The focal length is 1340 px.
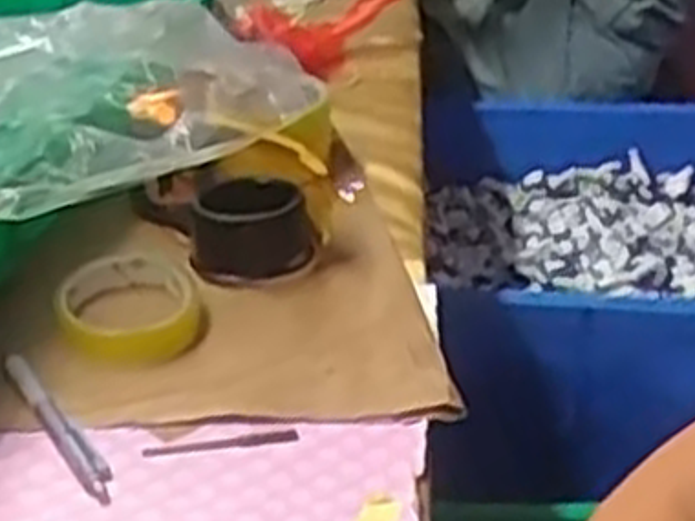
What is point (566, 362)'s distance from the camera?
1.21 m

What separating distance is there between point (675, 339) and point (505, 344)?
15.0cm

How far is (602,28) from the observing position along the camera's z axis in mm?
1759

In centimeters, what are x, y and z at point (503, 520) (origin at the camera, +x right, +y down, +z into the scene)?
(11.7, 19.6, 102.5)

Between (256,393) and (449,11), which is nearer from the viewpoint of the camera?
(256,393)

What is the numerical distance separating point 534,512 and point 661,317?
0.28 metres

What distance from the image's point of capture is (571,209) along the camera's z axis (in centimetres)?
155.8

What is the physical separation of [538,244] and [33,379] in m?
0.82

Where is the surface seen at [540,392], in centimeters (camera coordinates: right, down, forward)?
(17.1, 11.7, 120.8)

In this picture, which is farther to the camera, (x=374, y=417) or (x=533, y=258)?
(x=533, y=258)

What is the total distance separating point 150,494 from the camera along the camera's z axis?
0.66 m

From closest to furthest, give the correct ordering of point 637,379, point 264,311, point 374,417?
1. point 374,417
2. point 264,311
3. point 637,379

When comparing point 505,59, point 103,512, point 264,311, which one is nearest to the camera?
point 103,512

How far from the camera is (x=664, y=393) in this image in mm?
1223

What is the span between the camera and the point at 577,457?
121.0cm

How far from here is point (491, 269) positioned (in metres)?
1.40

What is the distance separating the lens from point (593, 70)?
176.6 cm

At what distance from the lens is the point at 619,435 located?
121.9cm

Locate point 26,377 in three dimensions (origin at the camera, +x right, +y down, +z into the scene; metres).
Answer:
(-0.177, 0.065, 0.732)

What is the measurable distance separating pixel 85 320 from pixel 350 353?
0.544 ft

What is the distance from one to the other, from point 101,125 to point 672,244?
0.83m

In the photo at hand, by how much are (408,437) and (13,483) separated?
20.2cm

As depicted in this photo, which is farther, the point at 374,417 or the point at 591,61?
the point at 591,61
